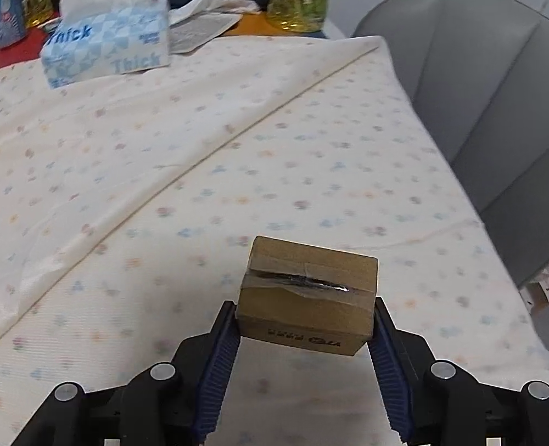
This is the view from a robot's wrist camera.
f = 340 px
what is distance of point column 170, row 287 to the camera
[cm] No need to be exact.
18 cm
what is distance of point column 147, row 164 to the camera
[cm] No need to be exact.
22 cm
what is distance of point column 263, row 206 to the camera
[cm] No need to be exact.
22 cm
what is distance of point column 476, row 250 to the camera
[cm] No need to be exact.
21 cm
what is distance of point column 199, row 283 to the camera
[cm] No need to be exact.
18 cm
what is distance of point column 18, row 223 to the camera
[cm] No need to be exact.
19 cm
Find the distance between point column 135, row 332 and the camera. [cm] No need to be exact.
16 cm
